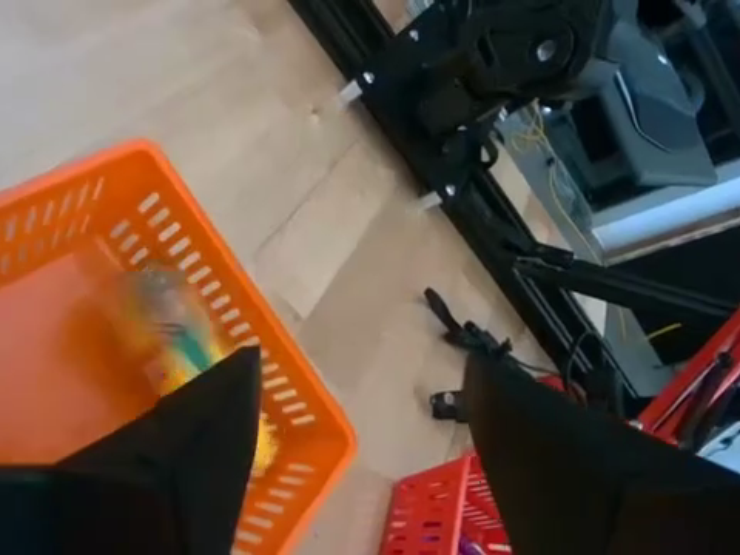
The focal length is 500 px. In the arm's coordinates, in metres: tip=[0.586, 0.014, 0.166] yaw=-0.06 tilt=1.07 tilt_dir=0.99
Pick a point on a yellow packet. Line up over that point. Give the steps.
Yellow packet: pixel (173, 330)
Going straight down, the gripper lands at: (79, 467)
Error right in the picture ≈ 0.015 m
Error up in the picture ≈ 0.056 m
Picture right, in the arm's axes = (cos(yaw), sin(yaw)) = (cos(-0.06), sin(-0.06)) = (0.998, -0.060)
Picture up, in the arm's axes = (-sin(yaw), cos(yaw)) = (0.060, 0.998)
Move = error right × picture right + error up × picture up = 0.015 × (0.998, -0.060) + 0.056 × (0.060, 0.998) = (0.018, 0.055) m
Target = tip + move = (0.586, 0.014) + (0.018, 0.055) = (0.604, 0.069) m
Distance to move = √(0.018² + 0.055²) = 0.058 m
Lined up already (within 0.02 m)? 0.058 ≥ 0.02, so no
